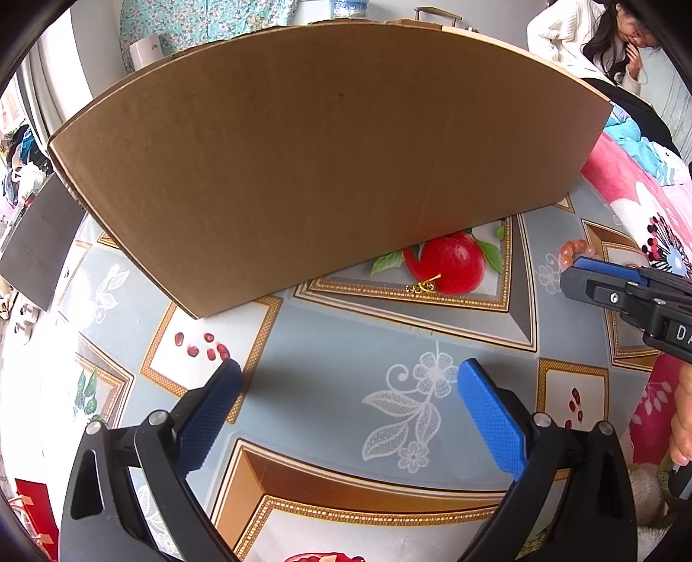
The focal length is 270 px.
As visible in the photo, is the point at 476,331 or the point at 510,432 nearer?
the point at 510,432

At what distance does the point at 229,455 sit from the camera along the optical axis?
9.2 cm

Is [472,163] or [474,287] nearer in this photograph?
[472,163]

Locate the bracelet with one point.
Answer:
(575,250)

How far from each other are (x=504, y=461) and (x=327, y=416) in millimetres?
72

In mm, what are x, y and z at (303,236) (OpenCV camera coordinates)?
(-17, -22, 102)

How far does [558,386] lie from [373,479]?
0.105 metres

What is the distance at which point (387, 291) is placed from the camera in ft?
0.432

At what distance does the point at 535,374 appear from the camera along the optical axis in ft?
0.347

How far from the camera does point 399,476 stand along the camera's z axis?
88 millimetres

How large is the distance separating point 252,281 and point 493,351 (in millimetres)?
119

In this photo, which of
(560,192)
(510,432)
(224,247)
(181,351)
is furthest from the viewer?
(560,192)

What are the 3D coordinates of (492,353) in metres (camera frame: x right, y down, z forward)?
(0.071, 0.030, 0.113)

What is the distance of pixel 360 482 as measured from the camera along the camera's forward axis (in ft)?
0.287

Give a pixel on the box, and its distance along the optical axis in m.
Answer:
(325,151), 0.072 m

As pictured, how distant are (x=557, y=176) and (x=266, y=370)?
0.219 meters

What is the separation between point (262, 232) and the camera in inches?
3.59

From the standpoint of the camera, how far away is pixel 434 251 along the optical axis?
143mm

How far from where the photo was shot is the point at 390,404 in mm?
104
